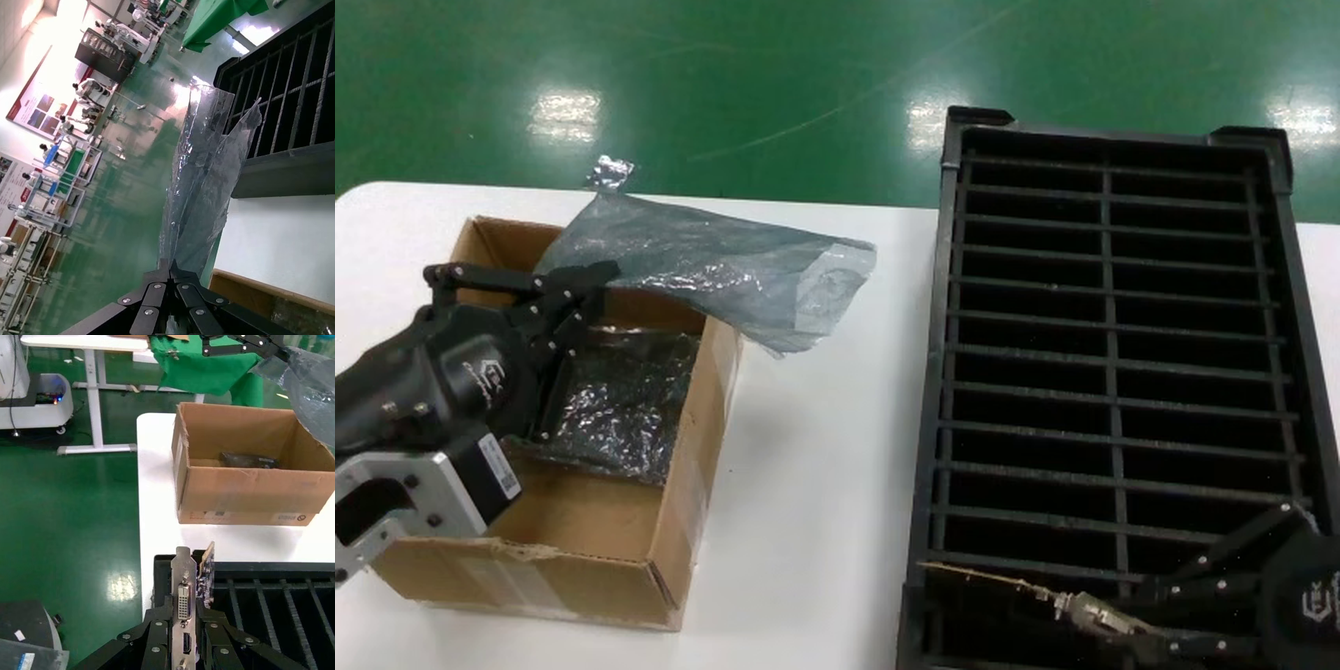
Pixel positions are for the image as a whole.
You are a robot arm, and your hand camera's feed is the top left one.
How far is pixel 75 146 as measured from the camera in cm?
640.6

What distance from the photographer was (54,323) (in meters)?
4.20

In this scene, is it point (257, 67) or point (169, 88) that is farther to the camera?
point (169, 88)

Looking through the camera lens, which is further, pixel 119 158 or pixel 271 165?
pixel 119 158

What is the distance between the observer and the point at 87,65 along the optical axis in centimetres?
756.6

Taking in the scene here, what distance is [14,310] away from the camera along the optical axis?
5456 mm

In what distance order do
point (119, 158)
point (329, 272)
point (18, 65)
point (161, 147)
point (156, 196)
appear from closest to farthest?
point (329, 272), point (156, 196), point (161, 147), point (119, 158), point (18, 65)

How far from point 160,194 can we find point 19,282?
14.699ft

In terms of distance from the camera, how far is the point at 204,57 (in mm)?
3676

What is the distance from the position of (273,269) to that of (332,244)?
0.12 m

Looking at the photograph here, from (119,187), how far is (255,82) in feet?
12.99

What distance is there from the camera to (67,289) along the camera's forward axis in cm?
440.5

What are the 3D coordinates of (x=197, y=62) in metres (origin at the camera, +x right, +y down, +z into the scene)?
(0.410, -1.448, 3.805)

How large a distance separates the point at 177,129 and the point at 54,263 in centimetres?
425.0

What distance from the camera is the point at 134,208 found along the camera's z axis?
355.3cm

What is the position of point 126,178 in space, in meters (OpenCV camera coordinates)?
(-0.636, 0.181, 4.325)

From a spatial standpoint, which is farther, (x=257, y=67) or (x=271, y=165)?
(x=257, y=67)

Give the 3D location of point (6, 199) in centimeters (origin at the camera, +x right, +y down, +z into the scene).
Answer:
(-395.4, 78.4, 658.6)

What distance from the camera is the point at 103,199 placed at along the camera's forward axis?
500.9 cm

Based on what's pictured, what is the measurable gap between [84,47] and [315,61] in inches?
304.60

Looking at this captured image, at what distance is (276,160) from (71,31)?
28.722 feet

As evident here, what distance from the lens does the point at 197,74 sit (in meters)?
3.61

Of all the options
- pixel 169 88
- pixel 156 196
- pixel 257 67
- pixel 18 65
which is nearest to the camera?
pixel 257 67
